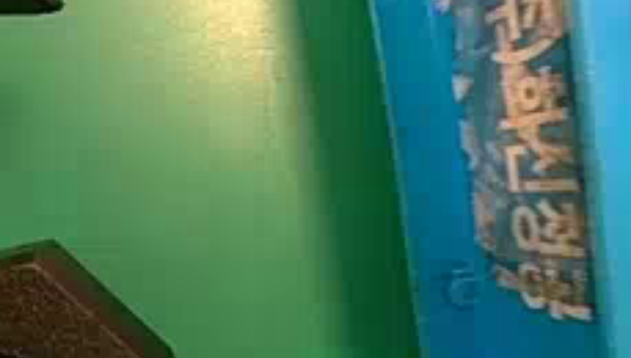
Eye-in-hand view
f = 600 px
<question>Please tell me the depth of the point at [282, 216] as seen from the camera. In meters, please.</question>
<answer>0.211</answer>
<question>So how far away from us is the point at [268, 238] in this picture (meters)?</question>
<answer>0.209</answer>
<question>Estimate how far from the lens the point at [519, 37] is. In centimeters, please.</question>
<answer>16.8</answer>
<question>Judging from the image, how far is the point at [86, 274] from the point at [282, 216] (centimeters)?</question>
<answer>7.1</answer>
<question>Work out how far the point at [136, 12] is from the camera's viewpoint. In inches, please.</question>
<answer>7.8</answer>
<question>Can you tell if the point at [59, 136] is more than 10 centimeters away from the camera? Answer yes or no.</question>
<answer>yes</answer>
